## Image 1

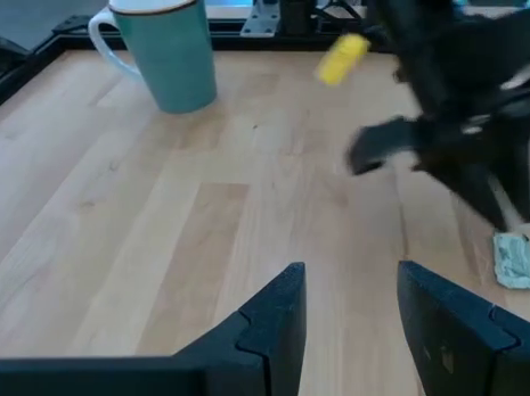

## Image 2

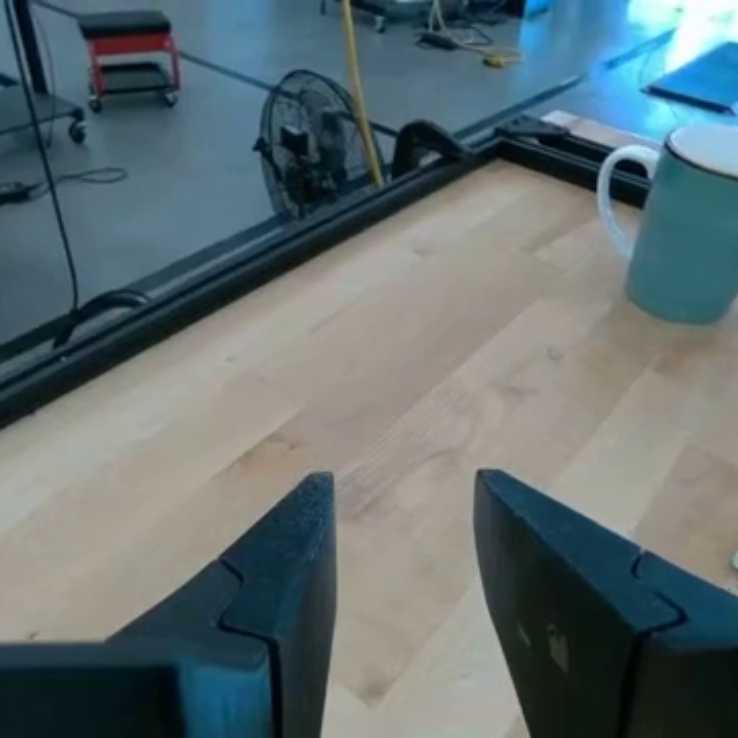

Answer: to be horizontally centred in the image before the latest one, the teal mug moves right.
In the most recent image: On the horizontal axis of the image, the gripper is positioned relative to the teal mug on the left.
